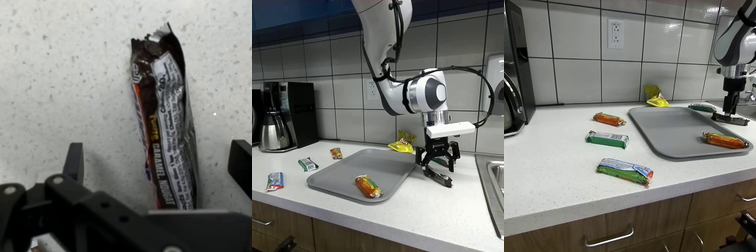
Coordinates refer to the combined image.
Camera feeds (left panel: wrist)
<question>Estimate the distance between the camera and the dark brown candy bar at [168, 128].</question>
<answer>15.3 centimeters</answer>
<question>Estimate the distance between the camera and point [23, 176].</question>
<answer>18.6 centimeters</answer>
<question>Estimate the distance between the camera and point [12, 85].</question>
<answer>16.9 centimeters</answer>
